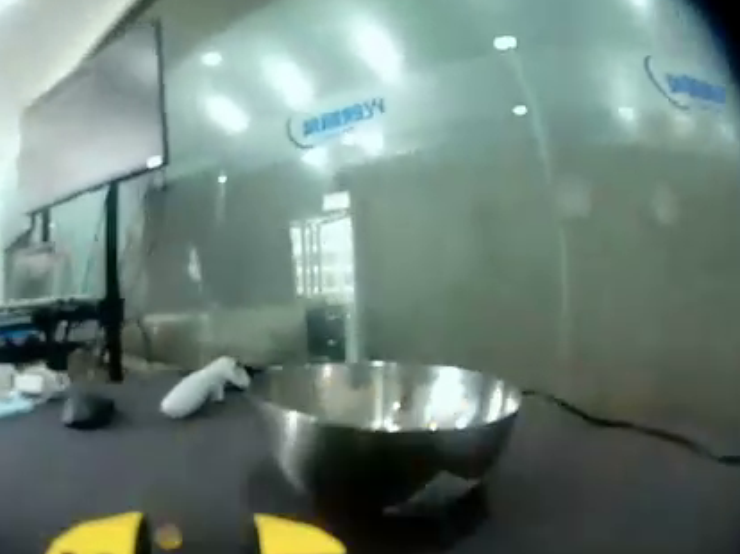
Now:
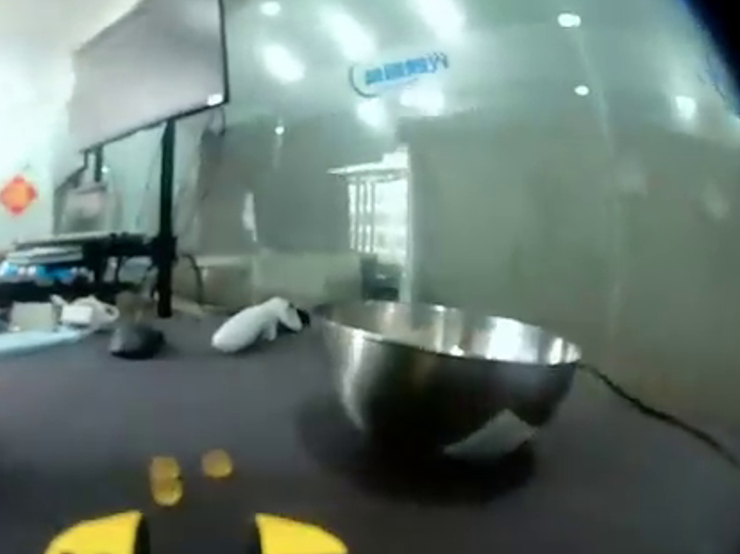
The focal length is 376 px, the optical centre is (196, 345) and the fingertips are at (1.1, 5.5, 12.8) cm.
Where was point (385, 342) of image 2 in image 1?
[317, 424]
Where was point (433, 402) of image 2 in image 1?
[373, 467]
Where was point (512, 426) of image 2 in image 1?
[454, 481]
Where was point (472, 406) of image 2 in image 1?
[410, 470]
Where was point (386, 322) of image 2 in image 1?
[325, 386]
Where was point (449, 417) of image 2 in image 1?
[390, 480]
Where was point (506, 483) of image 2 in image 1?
[458, 529]
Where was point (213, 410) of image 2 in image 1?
[164, 479]
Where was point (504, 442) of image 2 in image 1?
[448, 496]
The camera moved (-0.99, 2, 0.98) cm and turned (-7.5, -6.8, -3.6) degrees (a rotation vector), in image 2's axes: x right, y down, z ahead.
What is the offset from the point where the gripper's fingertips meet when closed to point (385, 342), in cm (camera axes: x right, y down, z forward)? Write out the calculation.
In image 1: (317, 424)
Lens distortion: too large to triangulate
Depth ≈ 16.3 cm
Right of the camera ≈ 8.9 cm
Down from the camera ≈ -0.1 cm
Offset = (right, down, depth) − fingertips = (8.9, -0.1, 16.3) − (1.1, 5.5, 12.8) = (7.8, -5.6, 3.5) cm
Is that point where the fingertips would close? no
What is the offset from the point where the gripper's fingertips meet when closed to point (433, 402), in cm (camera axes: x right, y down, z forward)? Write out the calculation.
In image 1: (373, 467)
Lens distortion: too large to triangulate
Depth ≈ 15.3 cm
Right of the camera ≈ 11.3 cm
Down from the camera ≈ 2.8 cm
Offset = (right, down, depth) − fingertips = (11.3, 2.8, 15.3) − (1.1, 5.5, 12.8) = (10.2, -2.7, 2.5) cm
Is that point where the fingertips would close? no
